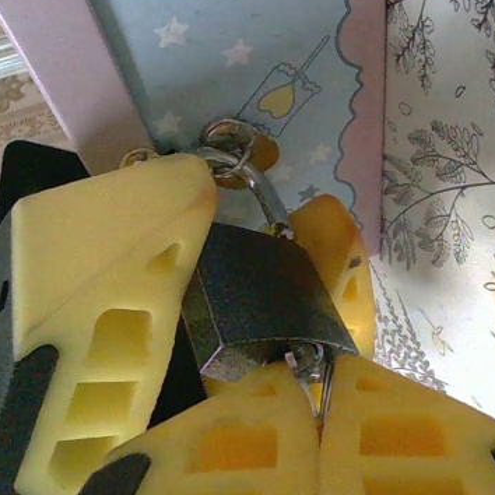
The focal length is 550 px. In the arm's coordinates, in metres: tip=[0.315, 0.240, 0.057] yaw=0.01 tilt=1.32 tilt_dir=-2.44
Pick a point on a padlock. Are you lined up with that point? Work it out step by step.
Padlock: pixel (257, 306)
Spot straight below the gripper: (320, 389)
Gap right in the image ≈ -0.015 m
Gap up in the image ≈ 0.010 m
Image right, in the arm's axes = (cos(yaw), sin(yaw)) = (cos(0.01), sin(0.01)) = (1.000, 0.010)
Image up, in the arm's axes = (-sin(yaw), cos(yaw)) = (-0.010, 1.000)
Move = gap right × image right + gap up × image up = -0.015 × (1.000, 0.010) + 0.010 × (-0.010, 1.000) = (-0.015, 0.010) m
Goal = tip + move = (0.315, 0.240) + (-0.015, 0.010) = (0.300, 0.250) m
Distance to move = √((-0.015)² + 0.010²) = 0.018 m
Lined up (within 0.02 m)? 0.018 < 0.02, so yes
